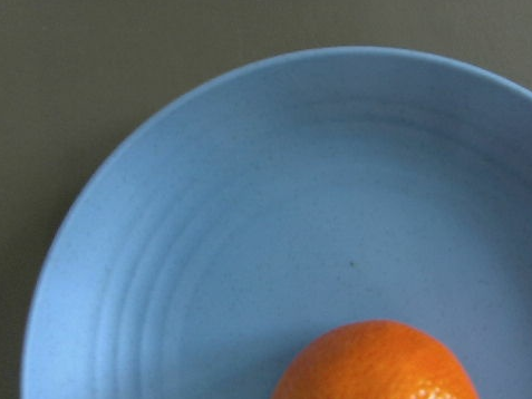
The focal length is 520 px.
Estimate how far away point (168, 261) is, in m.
0.20
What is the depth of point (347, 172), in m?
0.20
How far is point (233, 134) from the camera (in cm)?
18.9
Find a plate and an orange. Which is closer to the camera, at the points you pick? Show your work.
Plate: at (323, 188), depth ≈ 19.8 cm
Orange: at (374, 367), depth ≈ 15.0 cm
Compare the depths: 15.0 < 19.8
Closer to the camera: orange
